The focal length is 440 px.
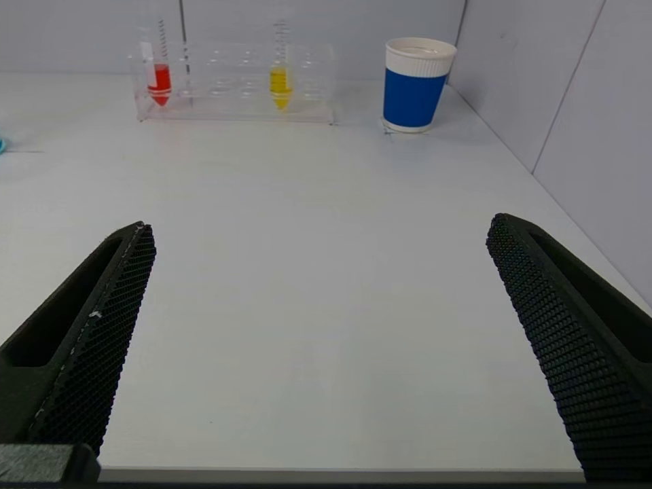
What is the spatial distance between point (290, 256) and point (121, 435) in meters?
0.171

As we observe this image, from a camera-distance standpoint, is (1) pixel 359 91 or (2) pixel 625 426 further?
(1) pixel 359 91

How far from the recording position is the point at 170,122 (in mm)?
521

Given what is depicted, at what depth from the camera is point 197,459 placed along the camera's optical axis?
0.683ft

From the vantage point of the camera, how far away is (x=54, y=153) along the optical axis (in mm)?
443

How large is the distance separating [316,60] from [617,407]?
1.853ft

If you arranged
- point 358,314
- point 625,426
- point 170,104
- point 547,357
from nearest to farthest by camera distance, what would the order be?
point 625,426, point 547,357, point 358,314, point 170,104

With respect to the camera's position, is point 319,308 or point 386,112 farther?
point 386,112

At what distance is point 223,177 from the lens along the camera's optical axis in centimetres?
42.6

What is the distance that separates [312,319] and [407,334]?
6.1 centimetres

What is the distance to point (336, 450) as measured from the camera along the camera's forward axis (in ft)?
0.720

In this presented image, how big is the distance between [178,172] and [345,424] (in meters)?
0.300

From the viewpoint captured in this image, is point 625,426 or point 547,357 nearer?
point 625,426

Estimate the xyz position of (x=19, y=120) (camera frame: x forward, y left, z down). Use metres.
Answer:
(0.502, 0.370, -0.150)

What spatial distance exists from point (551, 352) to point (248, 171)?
1.231 ft

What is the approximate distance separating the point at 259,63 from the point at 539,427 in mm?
588

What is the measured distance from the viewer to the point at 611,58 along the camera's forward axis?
37.3 cm

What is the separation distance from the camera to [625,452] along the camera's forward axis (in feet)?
0.254

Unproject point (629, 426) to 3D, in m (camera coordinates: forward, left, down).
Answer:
(0.077, -0.050, 0.030)

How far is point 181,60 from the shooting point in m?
0.637

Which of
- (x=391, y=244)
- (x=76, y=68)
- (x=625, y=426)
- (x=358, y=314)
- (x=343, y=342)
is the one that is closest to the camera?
(x=625, y=426)

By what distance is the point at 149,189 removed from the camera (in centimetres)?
39.8

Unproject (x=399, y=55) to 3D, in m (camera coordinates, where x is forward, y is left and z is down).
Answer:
(0.483, -0.077, -0.202)
